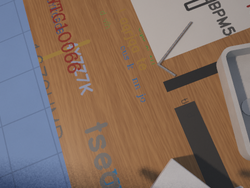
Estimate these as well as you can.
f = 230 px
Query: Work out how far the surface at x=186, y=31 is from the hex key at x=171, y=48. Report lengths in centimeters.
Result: ~3.0 cm
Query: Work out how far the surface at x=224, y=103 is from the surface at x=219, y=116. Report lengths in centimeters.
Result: ~1.6 cm
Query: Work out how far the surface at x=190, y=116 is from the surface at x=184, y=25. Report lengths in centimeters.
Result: ~11.2 cm
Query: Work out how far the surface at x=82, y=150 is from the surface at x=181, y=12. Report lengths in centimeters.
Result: ~20.3 cm
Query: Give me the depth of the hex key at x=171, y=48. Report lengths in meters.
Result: Roughly 0.275 m from the viewpoint.
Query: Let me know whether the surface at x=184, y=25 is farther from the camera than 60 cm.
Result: Nope.
